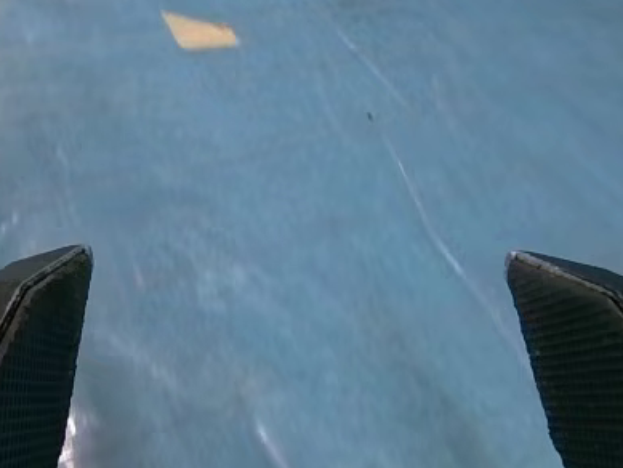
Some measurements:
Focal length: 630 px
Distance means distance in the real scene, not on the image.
Question: How much distance lies between the point at (151,271) and the point at (609,47), point to point?
Answer: The Euclidean distance from the point at (151,271) to the point at (609,47) measures 23.8 centimetres.

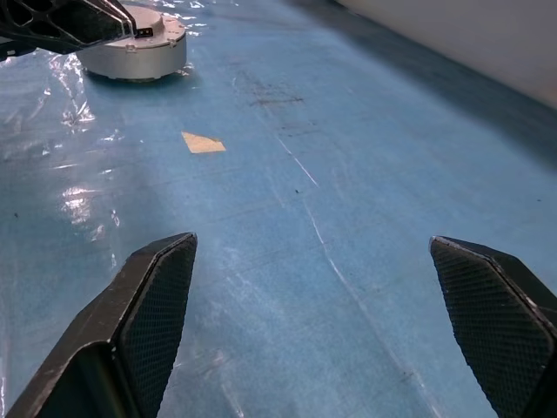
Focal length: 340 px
Question: How much distance lies between the point at (262,46) and the housing at (139,50), point to point?
Answer: The Euclidean distance from the point at (262,46) to the housing at (139,50) measures 19.5 centimetres.

